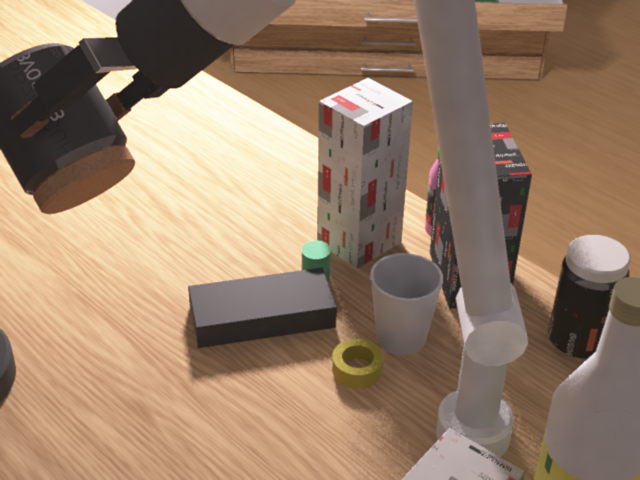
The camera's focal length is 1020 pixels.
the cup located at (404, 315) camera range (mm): 1000
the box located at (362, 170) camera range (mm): 1068
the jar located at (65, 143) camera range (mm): 699
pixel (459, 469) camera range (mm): 847
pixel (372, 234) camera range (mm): 1139
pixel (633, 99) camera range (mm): 2829
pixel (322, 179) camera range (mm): 1126
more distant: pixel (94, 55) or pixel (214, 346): pixel (214, 346)
